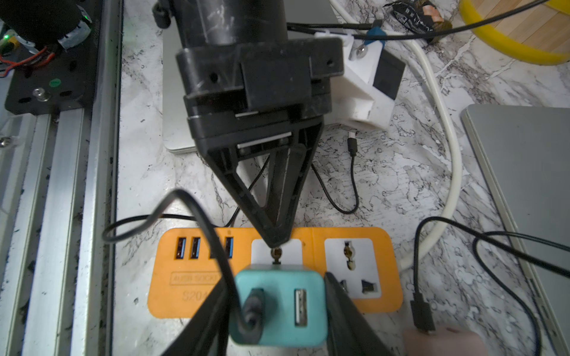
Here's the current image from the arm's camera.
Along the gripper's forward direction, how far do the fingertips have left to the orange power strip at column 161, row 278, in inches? About 0.8 in.
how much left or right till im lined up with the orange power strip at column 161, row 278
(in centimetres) It's 7.3 cm to the left.
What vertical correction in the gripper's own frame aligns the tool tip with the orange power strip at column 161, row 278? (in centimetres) The gripper should go 2.1 cm down.
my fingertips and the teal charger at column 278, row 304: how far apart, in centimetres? About 1.4 cm.
